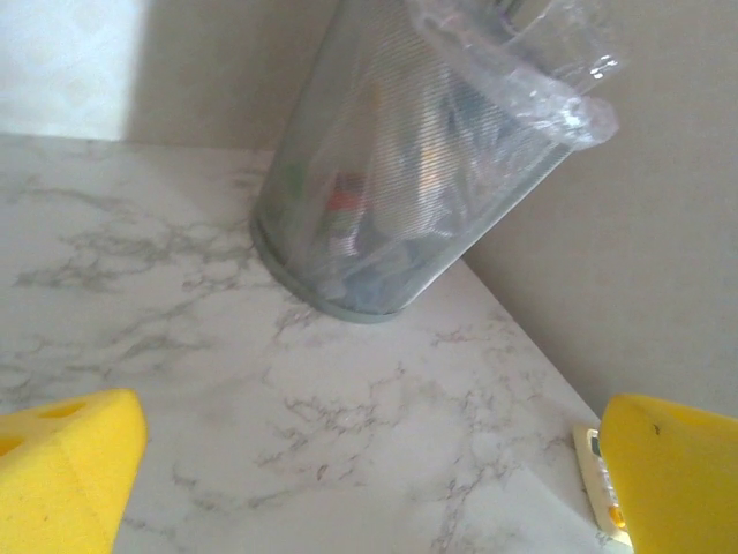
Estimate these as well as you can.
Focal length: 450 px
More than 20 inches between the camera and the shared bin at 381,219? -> no
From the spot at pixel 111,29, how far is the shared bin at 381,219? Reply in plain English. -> The distance separating the spot at pixel 111,29 and the shared bin at 381,219 is roughly 11.2 inches.
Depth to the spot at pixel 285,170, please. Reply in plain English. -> In this image, the depth of the spot at pixel 285,170 is roughly 16.7 inches.
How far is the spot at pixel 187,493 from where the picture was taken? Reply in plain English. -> From where the picture was taken, the spot at pixel 187,493 is about 11.3 inches away.
